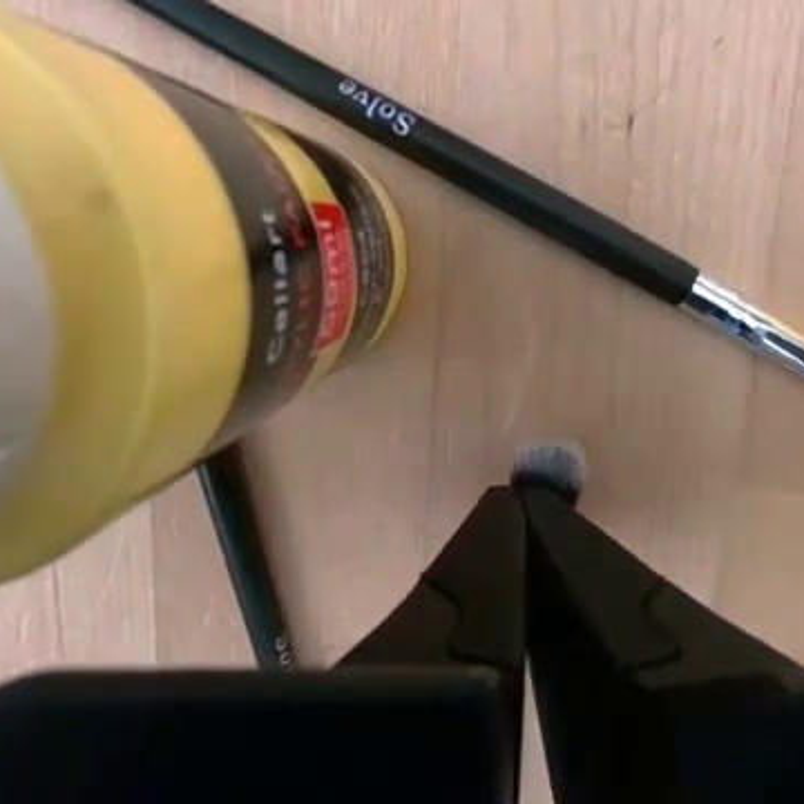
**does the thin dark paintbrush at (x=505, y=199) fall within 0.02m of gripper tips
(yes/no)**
no

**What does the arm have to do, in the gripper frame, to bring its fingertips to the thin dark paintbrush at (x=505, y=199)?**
0.004m to the left, 0.046m up, 0.009m forward

